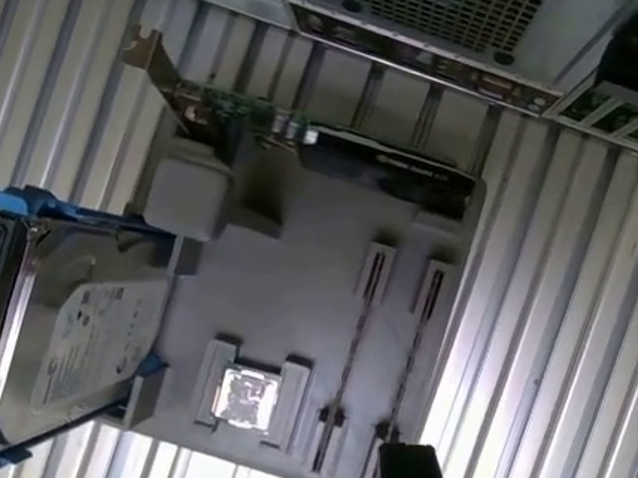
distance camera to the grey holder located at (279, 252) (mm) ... 367
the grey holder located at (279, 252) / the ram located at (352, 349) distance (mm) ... 75
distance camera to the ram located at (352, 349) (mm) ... 360
